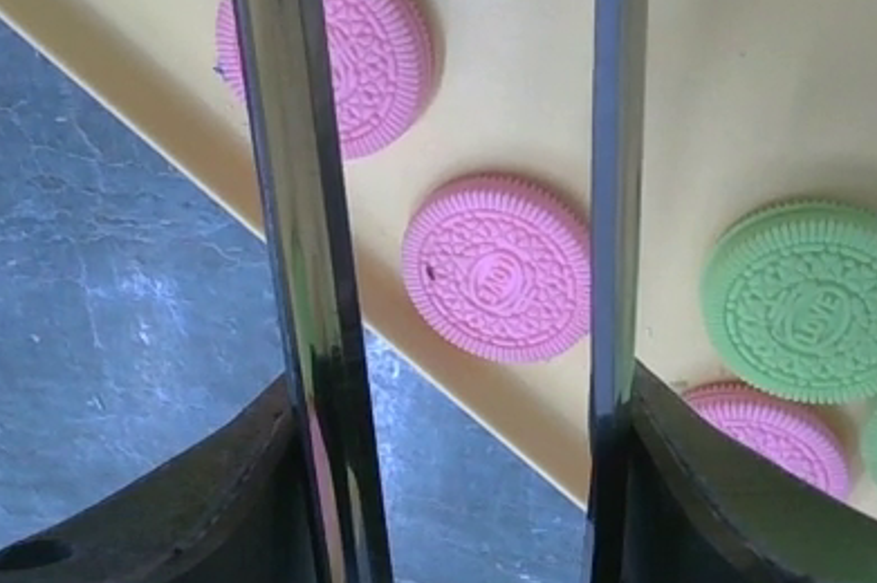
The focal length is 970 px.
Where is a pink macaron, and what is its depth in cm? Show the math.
Location: (494, 236)
Edges: (404, 269), (588, 269)
Apparent size = 588 - 404 = 184 px
Actual size: about 4.1 cm
Depth = focal length * actual size / apparent size = 970 * 4.1 / 184 = 21.6 cm
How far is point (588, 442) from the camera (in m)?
0.231
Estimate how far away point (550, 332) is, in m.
0.211
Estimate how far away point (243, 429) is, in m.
0.108
